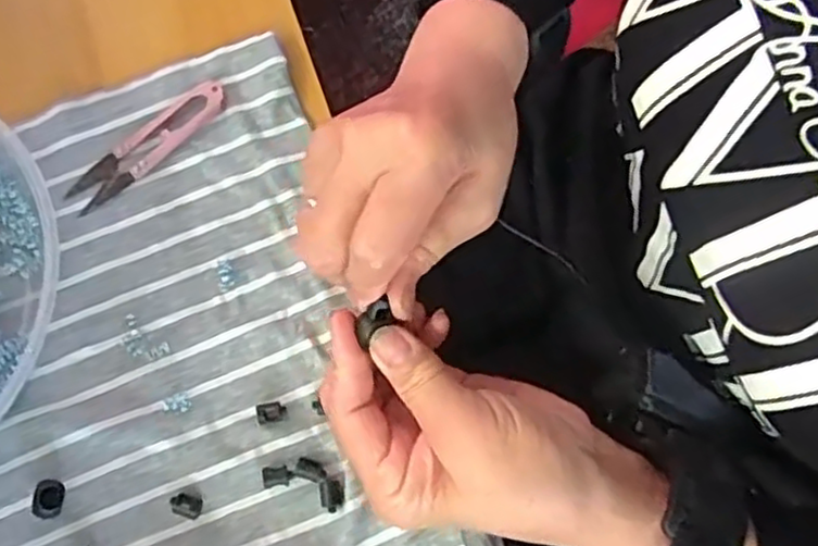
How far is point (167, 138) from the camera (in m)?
0.406
